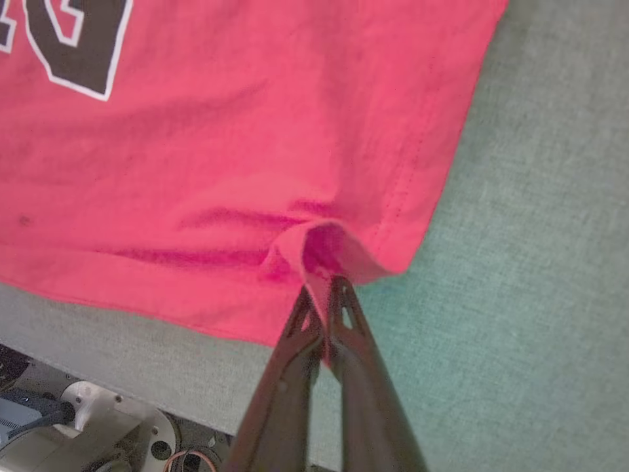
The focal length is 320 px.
<question>What's the camera depth reading for the red fabric seen at (x=197, y=164)? A rough figure will do. Write numbers in words.</question>
<answer>Thirteen centimetres.</answer>
<question>Let me know the depth of the spot at (x=243, y=394). A rough figure will do. Write numbers in words.</question>
<answer>Fifteen centimetres.</answer>
<question>Depth estimate for the spot at (x=478, y=93), please. A rough figure will do. Write numbers in words.</question>
<answer>Twelve centimetres.</answer>
